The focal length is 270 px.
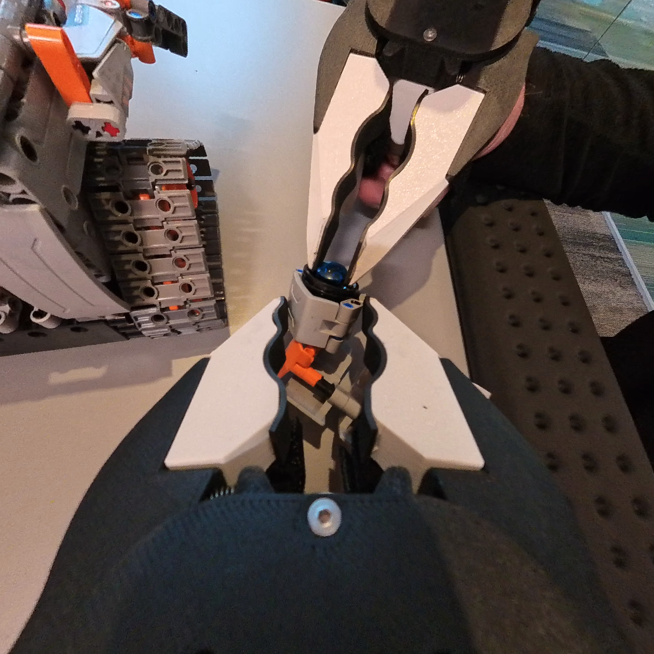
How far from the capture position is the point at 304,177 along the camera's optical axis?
0.765ft

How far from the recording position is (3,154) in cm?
6.9

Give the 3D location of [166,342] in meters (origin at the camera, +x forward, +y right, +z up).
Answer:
(0.163, -0.095, -0.009)

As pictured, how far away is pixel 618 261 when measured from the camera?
1.452 metres

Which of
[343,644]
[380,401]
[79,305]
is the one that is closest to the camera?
[343,644]

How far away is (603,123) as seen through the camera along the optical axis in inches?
7.74

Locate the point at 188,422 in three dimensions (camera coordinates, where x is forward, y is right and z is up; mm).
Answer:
(71, -36, -25)

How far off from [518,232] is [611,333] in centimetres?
154.6

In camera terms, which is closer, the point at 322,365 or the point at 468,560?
the point at 468,560

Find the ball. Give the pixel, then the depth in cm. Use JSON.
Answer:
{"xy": [330, 274], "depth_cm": 13.7}

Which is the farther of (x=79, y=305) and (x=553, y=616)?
(x=79, y=305)

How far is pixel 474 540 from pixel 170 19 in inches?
9.37

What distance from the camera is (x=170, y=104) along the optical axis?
0.240 m

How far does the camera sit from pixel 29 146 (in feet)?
0.252

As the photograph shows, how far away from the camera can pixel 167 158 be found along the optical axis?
11.4 centimetres

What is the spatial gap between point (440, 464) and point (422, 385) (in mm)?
24

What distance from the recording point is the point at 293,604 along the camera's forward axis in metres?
0.040

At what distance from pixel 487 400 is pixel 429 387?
1.5 centimetres

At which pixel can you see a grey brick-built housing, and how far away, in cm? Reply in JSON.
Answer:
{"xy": [318, 318], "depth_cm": 12.8}
